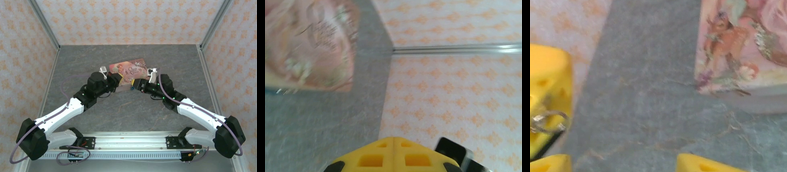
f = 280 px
* **forward gap from the jaw tips along the gripper's axis to the key at column 550, row 121:** 4.9 cm.
* **the key at column 550, row 121 side relative to gripper (left/right):** Left.
